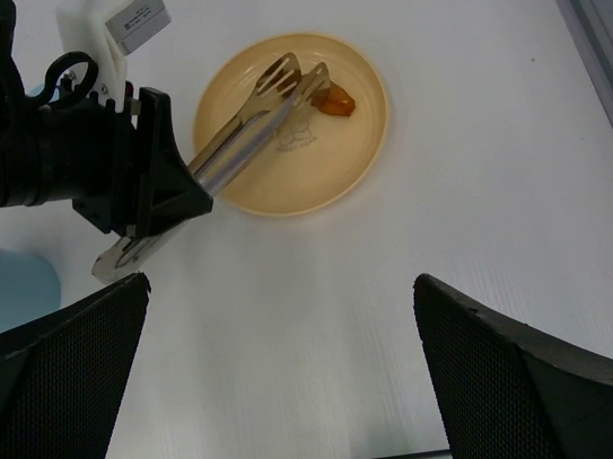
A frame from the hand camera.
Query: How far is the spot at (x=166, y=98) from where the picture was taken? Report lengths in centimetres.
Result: 26.5 cm
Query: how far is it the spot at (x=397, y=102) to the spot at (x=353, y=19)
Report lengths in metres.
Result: 0.112 m
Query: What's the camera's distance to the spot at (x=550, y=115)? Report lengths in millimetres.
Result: 405 mm
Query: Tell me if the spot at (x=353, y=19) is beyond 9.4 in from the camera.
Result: yes
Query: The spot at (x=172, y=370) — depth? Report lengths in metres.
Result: 0.423 m
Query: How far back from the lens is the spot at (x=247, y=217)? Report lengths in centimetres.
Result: 44.4 cm
